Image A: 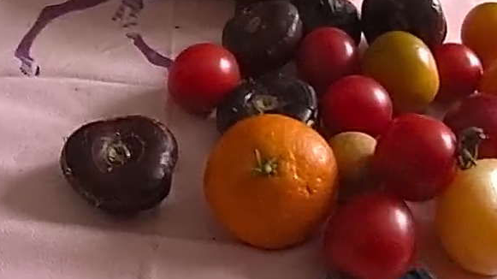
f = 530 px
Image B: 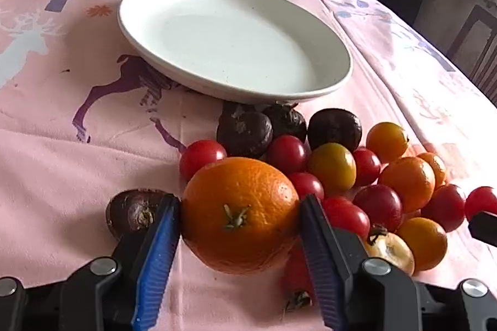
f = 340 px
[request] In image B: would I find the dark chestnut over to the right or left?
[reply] right
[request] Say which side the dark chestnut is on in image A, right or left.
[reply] left
